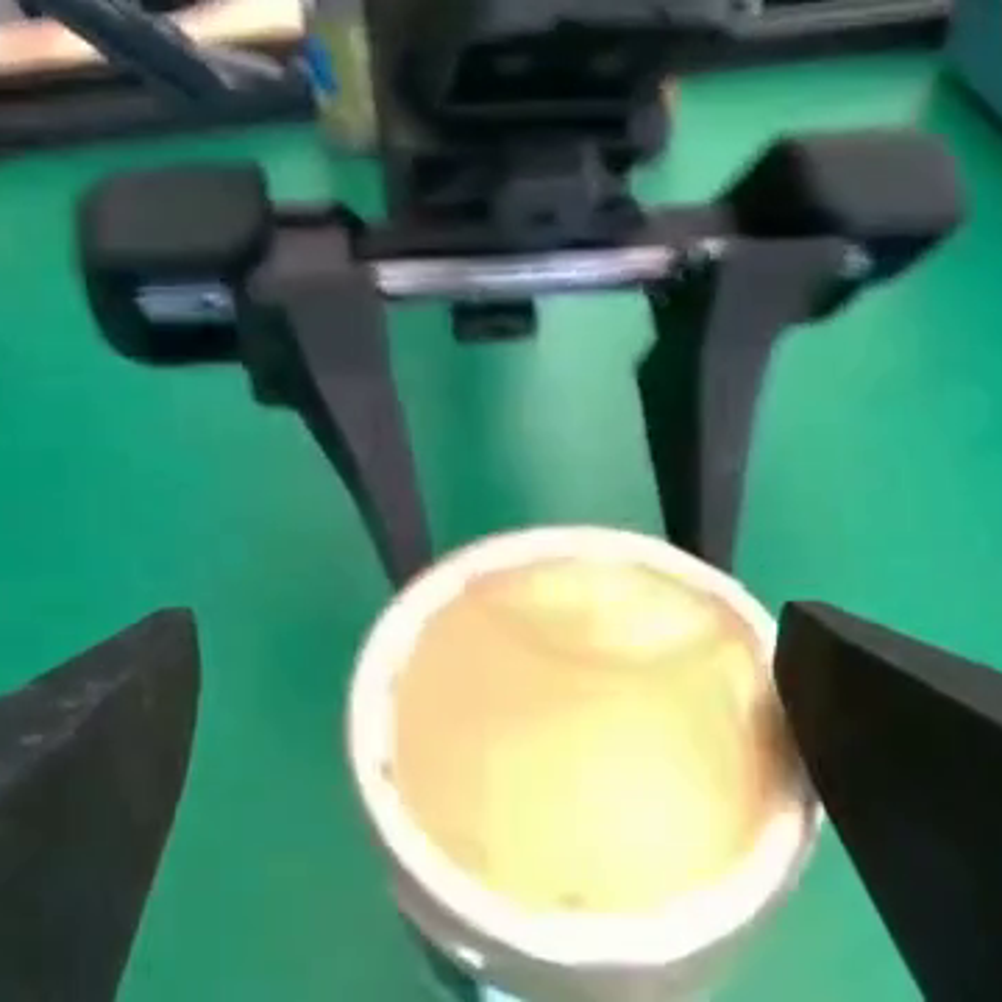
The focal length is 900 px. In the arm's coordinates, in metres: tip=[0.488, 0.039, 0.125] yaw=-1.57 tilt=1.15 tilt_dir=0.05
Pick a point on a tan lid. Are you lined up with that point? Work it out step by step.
Tan lid: at (580, 719)
Going straight down, the gripper lands at: (489, 754)
Offset right in the picture: about 0.013 m
Offset up in the picture: about 0.004 m
Picture right, in the arm's axes = (cos(yaw), sin(yaw)) = (cos(-1.57), sin(-1.57)) = (0.001, -1.000)
Picture up, in the arm's axes = (-sin(yaw), cos(yaw)) = (1.000, 0.001)
Move = offset right * picture right + offset up * picture up = 0.013 * (0.001, -1.000) + 0.004 * (1.000, 0.001) = (0.004, -0.013) m
Target = tip + move = (0.488, 0.039) + (0.004, -0.013) = (0.492, 0.026) m
Length of the move = sqrt(0.004^2 + (-0.013)^2) = 0.014 m
Lined up (within 0.02 m)? 0.014 < 0.02, so yes
